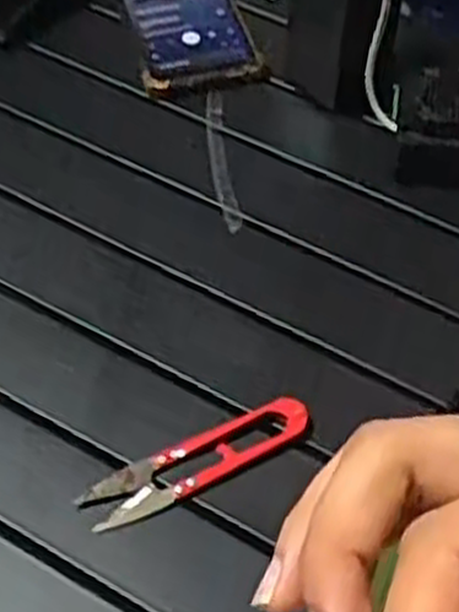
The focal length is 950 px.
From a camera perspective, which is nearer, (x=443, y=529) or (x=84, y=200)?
(x=443, y=529)

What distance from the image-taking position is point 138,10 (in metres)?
0.690

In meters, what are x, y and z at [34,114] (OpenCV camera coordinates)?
(-0.124, -0.120, 0.626)

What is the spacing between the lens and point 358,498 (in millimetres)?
184

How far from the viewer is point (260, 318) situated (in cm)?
52.6

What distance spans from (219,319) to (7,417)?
0.126 m

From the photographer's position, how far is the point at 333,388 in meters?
0.494

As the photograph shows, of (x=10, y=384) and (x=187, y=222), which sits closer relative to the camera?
(x=10, y=384)

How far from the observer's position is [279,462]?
0.467 m

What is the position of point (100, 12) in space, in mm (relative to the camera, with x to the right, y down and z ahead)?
(-91, -202, 698)

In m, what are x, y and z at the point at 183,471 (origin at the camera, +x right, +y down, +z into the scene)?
(-0.023, 0.081, 0.459)

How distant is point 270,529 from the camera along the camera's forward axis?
0.445 meters

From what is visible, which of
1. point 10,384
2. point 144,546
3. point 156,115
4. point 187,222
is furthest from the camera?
point 156,115

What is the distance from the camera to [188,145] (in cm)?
61.3

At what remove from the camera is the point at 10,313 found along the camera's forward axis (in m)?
0.528

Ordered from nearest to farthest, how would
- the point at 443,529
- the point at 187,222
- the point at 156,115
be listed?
the point at 443,529, the point at 187,222, the point at 156,115

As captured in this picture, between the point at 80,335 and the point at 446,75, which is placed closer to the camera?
the point at 80,335

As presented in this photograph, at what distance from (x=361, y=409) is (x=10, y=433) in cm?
18.0

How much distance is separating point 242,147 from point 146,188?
0.231ft

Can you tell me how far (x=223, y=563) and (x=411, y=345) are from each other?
0.540ft

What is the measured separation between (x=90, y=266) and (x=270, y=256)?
0.103 m

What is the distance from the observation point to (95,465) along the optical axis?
1.525 ft

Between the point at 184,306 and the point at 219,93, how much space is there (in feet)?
0.571
